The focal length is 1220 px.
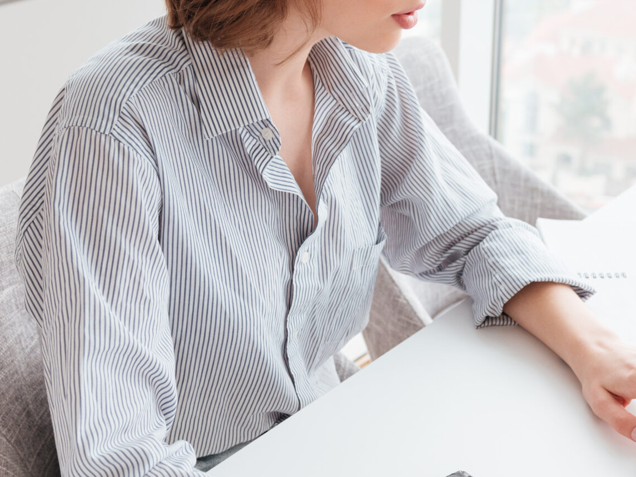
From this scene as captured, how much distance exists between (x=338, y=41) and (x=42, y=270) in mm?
440

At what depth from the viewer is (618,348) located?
122 centimetres

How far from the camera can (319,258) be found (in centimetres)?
131

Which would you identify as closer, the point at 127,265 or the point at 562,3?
the point at 127,265

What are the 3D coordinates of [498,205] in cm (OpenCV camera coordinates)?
(27, -5, 178)

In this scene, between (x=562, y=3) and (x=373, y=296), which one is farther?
(x=562, y=3)

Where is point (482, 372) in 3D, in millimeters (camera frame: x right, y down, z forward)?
(170, 138, 1247)

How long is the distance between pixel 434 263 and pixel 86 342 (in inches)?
21.6

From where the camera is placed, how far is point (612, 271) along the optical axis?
4.76ft

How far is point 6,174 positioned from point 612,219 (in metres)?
1.29

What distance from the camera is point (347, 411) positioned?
1167mm

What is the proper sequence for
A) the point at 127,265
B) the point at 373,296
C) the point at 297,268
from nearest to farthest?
1. the point at 127,265
2. the point at 297,268
3. the point at 373,296

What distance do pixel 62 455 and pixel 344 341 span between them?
509 mm

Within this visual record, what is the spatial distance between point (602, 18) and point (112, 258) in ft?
6.38

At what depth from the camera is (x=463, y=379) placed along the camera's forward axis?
1.23 metres

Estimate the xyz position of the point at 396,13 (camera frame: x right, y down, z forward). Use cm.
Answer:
(8, -22, 119)

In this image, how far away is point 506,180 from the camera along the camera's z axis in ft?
5.97

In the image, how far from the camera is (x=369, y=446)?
1.11 m

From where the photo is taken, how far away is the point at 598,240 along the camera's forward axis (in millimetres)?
1533

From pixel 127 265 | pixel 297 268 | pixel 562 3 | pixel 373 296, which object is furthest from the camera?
pixel 562 3

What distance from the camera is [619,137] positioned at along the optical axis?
2818mm

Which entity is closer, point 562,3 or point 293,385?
point 293,385

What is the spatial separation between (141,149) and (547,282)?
48cm
